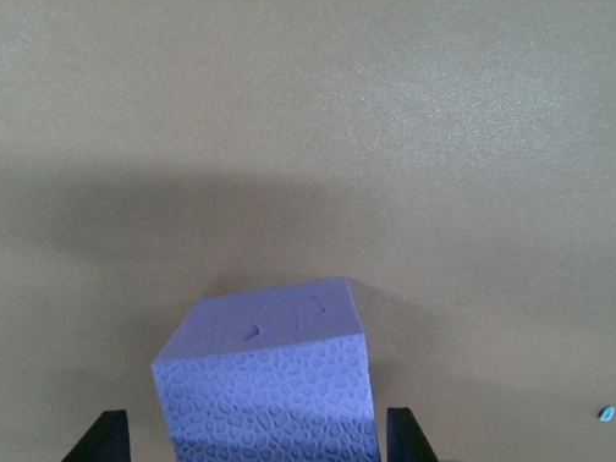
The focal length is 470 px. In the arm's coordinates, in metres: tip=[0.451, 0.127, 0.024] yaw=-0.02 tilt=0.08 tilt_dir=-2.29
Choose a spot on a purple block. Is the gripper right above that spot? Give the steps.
Purple block: at (269, 418)
Spot straight below the gripper: (257, 420)
Error right in the picture ~ 0.007 m
Error up in the picture ~ 0.018 m
Picture right, in the arm's axes = (cos(yaw), sin(yaw)) = (cos(-0.02), sin(-0.02)) = (1.000, -0.020)
Picture up, in the arm's axes = (-sin(yaw), cos(yaw)) = (0.020, 1.000)
Move = error right * picture right + error up * picture up = 0.007 * (1.000, -0.020) + 0.018 * (0.020, 1.000) = (0.007, 0.018) m
Target = tip + move = (0.451, 0.127) + (0.007, 0.018) = (0.458, 0.145) m
Distance to move = sqrt(0.007**2 + 0.018**2) = 0.019 m
Lined up (within 0.02 m)? 0.019 < 0.02, so yes
